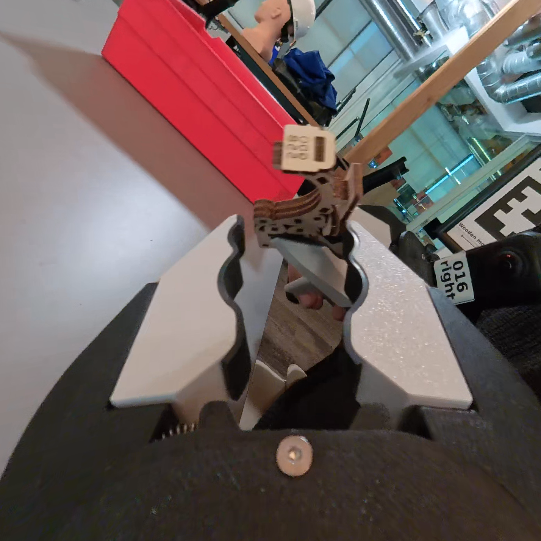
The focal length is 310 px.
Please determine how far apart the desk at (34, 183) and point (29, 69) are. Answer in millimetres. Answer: Roughly 139 millimetres in a straight line.
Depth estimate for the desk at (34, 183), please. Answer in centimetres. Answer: 19.3 centimetres.
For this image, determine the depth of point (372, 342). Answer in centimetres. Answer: Somewhere near 7.3 centimetres.
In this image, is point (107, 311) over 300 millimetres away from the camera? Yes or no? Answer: No
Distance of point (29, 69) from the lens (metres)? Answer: Estimated at 0.255 metres.
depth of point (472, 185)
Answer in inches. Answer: About 131.9 inches from the camera.
